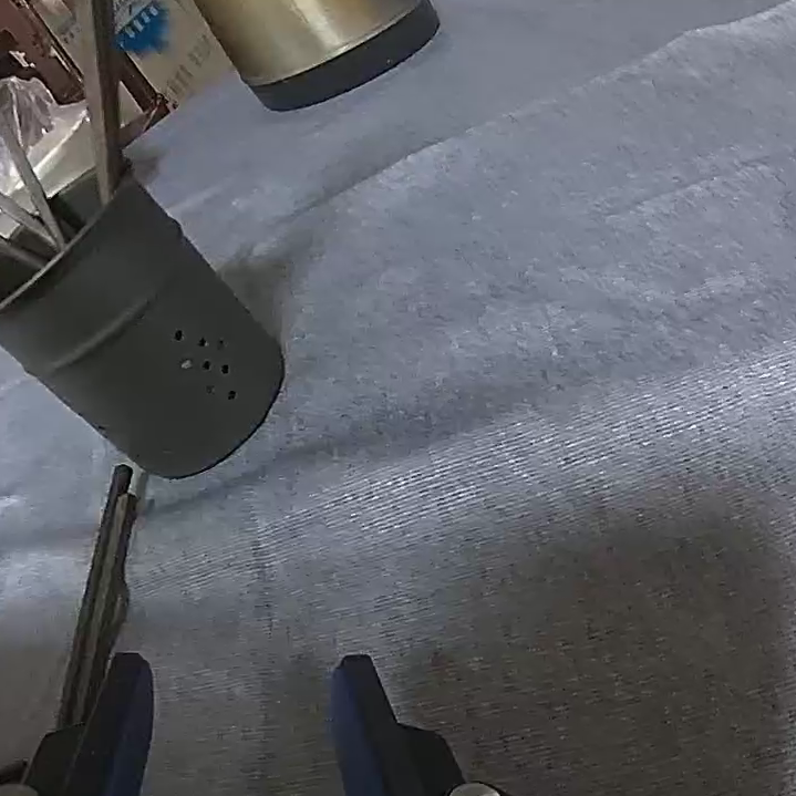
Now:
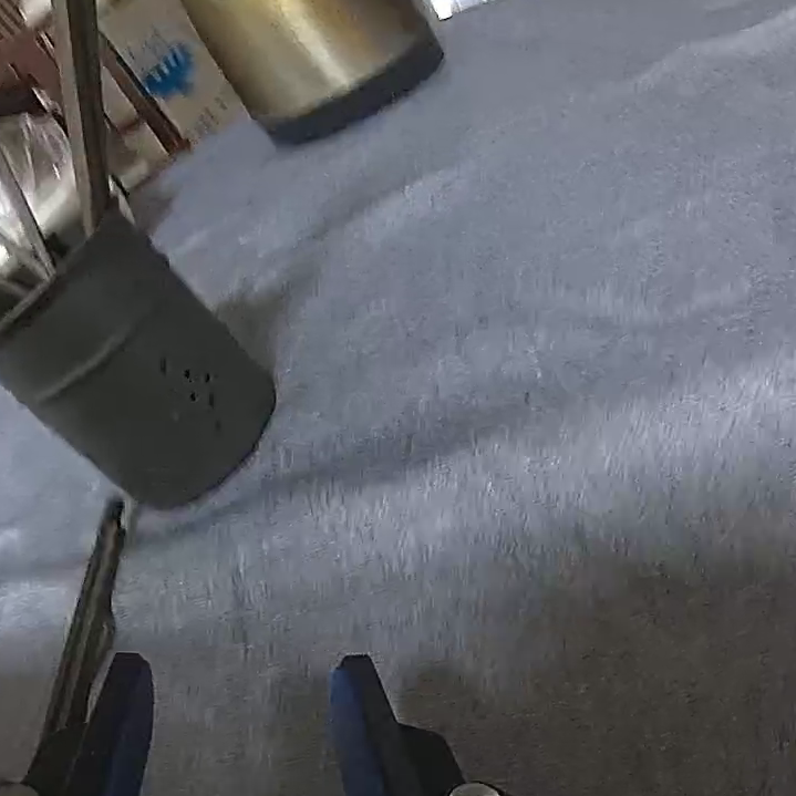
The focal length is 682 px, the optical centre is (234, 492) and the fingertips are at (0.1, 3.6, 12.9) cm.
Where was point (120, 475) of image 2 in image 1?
[130, 444]
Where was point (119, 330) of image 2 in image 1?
[136, 300]
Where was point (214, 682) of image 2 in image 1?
[238, 656]
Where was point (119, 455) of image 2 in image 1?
[131, 425]
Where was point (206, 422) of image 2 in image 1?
[220, 390]
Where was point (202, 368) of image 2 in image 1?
[215, 336]
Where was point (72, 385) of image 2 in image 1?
[85, 355]
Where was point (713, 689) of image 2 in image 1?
[730, 664]
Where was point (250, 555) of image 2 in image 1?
[271, 525]
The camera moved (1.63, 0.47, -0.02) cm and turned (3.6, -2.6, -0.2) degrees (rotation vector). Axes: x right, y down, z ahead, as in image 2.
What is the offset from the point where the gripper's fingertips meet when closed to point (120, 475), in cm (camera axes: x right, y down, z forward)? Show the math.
Same point in image 1: (130, 444)
Lens distortion: small
Corrected for the turn = (130, 444) rotated by (-3.6, 2.6, 0.2) degrees = (162, 487)
Parallax in x = 162 - 120 = 42 px
Pixels from centre = 162 - 234 = -72 px
Depth = (focal length * move right - pixels from centre * move ahead) / parallax = (682 * 1.63 - (-72) * (-0.02)) / 42 = (1111.66 - 1.44) / 42 = 1110.22 / 42 = 26.4 cm
Right of the camera = (x - centre x) * depth / focal length = (120 - 234) * 26.4 / 682 = -4.4 cm
Down from the camera = (y - centre y) * depth / focal length = (475 - 492) * 26.4 / 682 = -0.7 cm
From the fingertips = (right, down, depth) - fingertips = (-4.4, -0.7, 26.4) - (0.1, 3.6, 12.9) = (-4.5, -4.3, 13.5) cm
Is that point where the fingertips would close? no
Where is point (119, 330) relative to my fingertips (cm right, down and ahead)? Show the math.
Same point in image 1: (136, 300)
Lens distortion: small
Corrected for the turn = (136, 300) rotated by (-3.6, 2.6, 0.2) degrees = (169, 346)
Parallax in x = 169 - 119 = 50 px
Pixels from centre = 169 - 234 = -65 px
Depth = (focal length * move right - pixels from centre * move ahead) / parallax = (682 * 1.63 - (-65) * (-0.02)) / 50 = (1111.66 - 1.3) / 50 = 1110.36 / 50 = 22.2 cm
Right of the camera ≈ -3.9 cm
Down from the camera ≈ -5.4 cm
From the fingertips = (right, down, depth) - fingertips = (-3.9, -5.4, 22.2) - (0.1, 3.6, 12.9) = (-4.0, -9.0, 9.3) cm
Is that point where the fingertips would close? no
